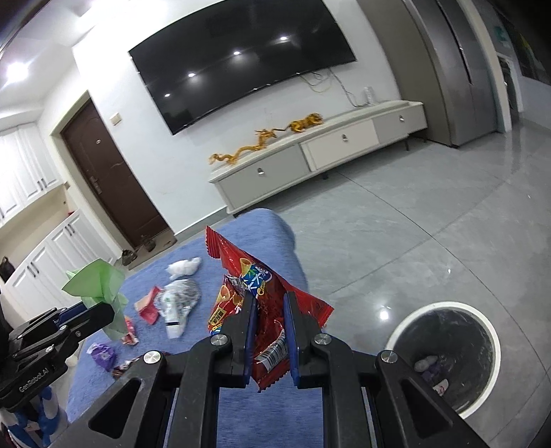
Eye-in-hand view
Which one is more in the foreground, the point at (106, 182) or the point at (426, 87)? The point at (426, 87), it seems.
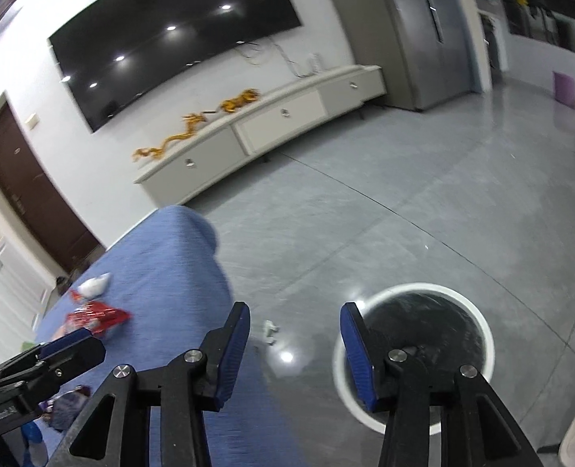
Which one is more in the foreground, the point at (471, 73) or the point at (409, 379)? The point at (409, 379), it seems.
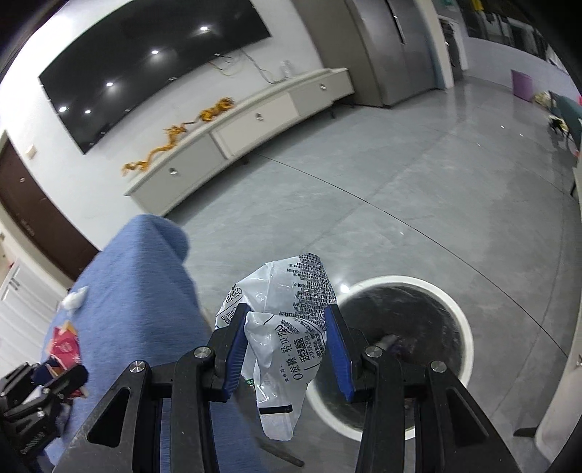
Which one is more in the foreground, the point at (391, 336) or the point at (424, 251)? The point at (391, 336), it seems.
